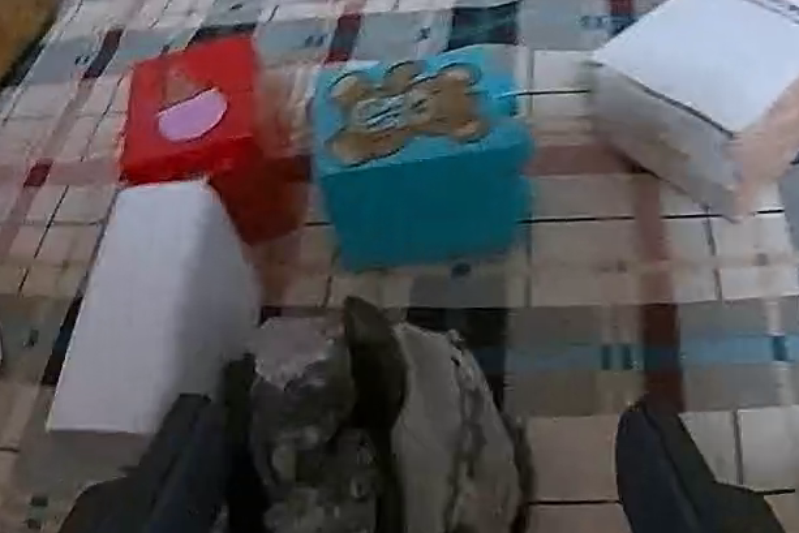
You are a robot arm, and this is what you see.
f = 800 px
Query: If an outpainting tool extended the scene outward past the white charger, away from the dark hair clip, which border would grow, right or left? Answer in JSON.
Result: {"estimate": "left"}
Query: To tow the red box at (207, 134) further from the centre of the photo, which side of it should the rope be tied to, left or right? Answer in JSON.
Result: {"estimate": "left"}
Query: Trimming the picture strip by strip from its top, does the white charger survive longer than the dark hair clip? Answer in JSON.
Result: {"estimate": "no"}
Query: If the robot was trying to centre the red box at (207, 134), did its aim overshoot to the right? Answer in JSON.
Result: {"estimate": "yes"}
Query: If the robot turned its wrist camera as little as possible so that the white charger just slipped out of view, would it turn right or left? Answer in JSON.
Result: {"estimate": "right"}
